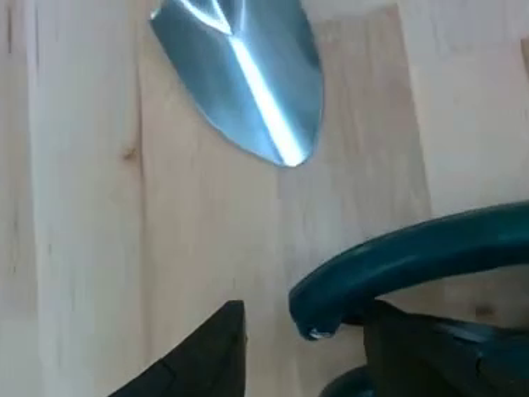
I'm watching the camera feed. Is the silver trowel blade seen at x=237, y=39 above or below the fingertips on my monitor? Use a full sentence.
The silver trowel blade seen at x=237, y=39 appears above the fingertips in the picture.

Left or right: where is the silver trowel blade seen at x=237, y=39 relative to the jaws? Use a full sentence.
Relative to my fingers, the silver trowel blade seen at x=237, y=39 is on my left.

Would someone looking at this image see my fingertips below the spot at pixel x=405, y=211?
Yes.

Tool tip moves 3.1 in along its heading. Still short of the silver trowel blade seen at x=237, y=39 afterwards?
No.

